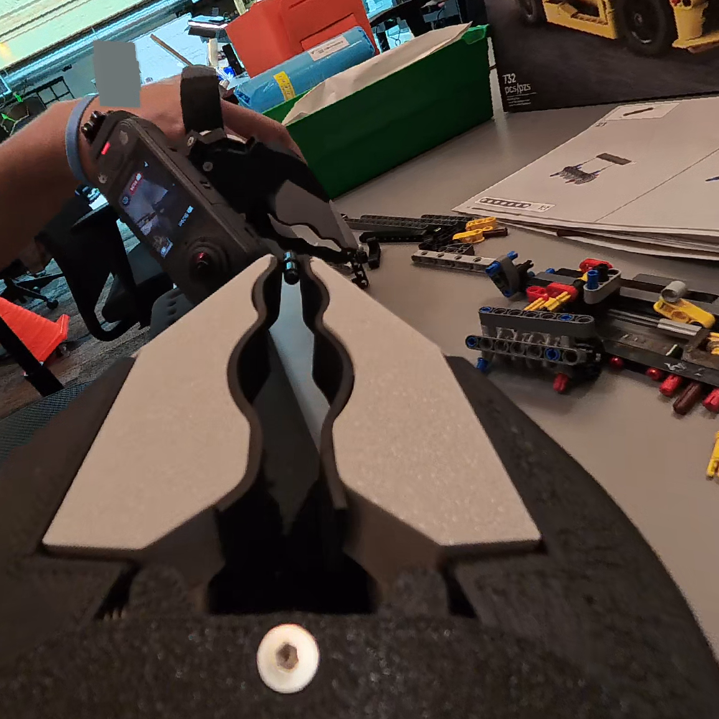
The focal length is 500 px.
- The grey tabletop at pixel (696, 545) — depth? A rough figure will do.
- ~19 cm.
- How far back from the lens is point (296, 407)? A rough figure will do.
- ~28 cm.
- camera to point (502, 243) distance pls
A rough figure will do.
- ~38 cm.
